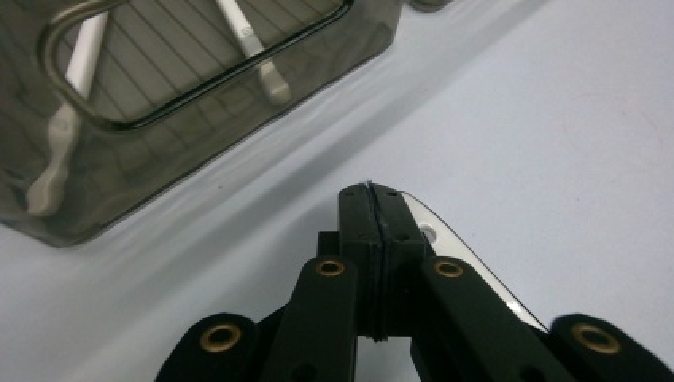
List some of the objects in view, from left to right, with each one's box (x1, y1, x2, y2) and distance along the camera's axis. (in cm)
gray plastic basket: [0, 0, 402, 247]; 13.5 cm
white plastic utensil: [27, 13, 108, 216]; 8.6 cm
white plastic utensil: [216, 0, 291, 105]; 12.1 cm

